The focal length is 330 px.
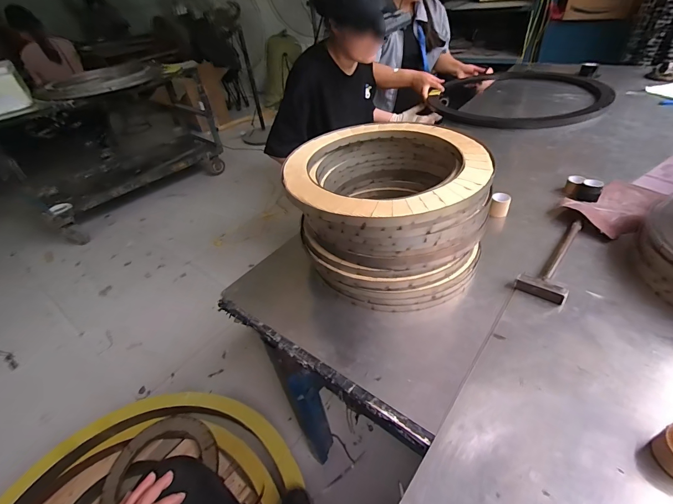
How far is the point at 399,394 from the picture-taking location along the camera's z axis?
0.451 meters

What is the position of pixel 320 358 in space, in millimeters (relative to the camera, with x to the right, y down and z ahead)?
(-25, 160, 504)

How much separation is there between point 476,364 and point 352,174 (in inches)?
16.42

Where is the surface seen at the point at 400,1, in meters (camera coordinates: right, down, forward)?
(0.268, -1.049, 1.400)

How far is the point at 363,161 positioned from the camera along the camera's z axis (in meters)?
0.681

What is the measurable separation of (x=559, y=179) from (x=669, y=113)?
1.934ft

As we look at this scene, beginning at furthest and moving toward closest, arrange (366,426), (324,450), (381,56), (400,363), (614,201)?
1. (381,56)
2. (366,426)
3. (324,450)
4. (614,201)
5. (400,363)

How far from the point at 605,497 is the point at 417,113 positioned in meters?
1.432

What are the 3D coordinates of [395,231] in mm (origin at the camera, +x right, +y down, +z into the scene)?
(80, -27, 453)

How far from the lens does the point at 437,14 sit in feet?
5.119

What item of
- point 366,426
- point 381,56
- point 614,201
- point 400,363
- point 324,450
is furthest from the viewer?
point 381,56

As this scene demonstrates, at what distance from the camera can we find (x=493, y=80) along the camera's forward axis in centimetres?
152.5

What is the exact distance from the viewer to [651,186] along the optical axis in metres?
0.753

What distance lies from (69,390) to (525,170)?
2030mm

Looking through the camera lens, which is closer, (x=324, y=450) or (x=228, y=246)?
(x=324, y=450)

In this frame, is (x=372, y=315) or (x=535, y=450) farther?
(x=372, y=315)

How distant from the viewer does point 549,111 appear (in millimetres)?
1194

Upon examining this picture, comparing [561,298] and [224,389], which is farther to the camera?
[224,389]

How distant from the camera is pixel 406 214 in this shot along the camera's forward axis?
40.9cm

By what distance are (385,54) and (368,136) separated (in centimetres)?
111.6

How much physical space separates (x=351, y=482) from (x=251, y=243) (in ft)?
4.729

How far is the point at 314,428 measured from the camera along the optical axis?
37.63 inches

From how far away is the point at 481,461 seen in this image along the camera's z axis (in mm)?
377
